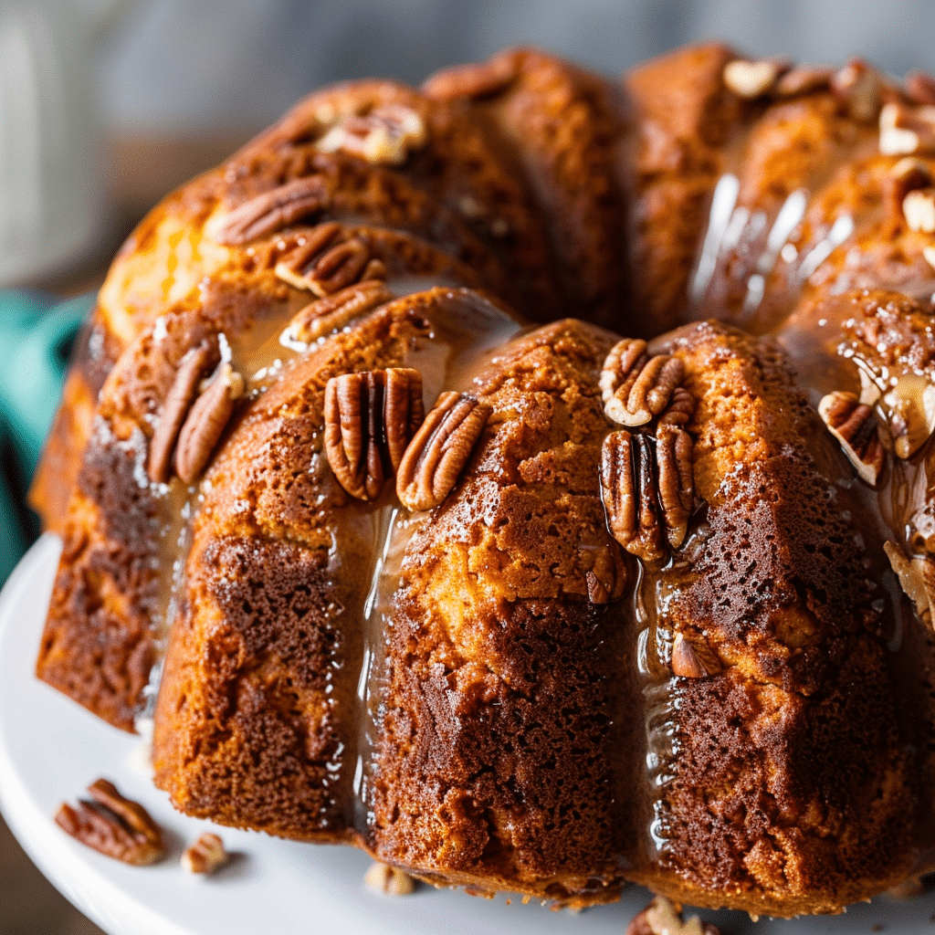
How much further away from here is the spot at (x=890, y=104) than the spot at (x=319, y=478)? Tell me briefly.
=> 0.088 m farther.
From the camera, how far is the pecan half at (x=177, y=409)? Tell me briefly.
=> About 0.384 m from the camera.
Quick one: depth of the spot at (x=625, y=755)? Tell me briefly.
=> 0.364 m from the camera.
